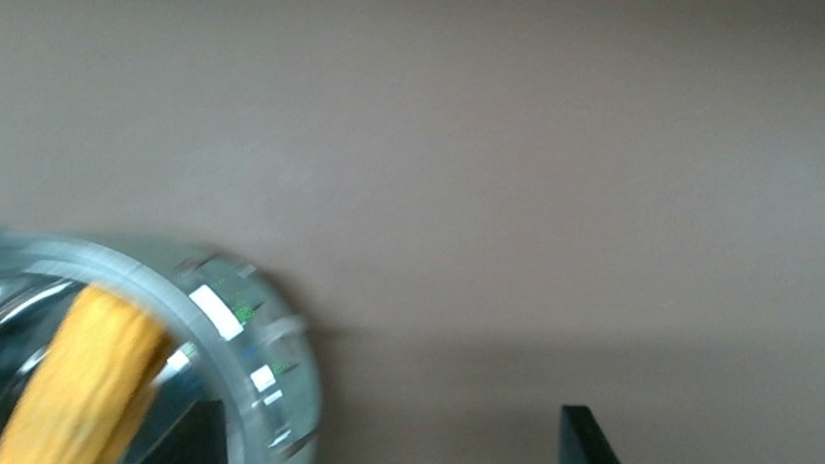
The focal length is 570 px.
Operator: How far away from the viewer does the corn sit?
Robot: Approx. 12.0 inches
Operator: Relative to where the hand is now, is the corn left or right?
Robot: Left
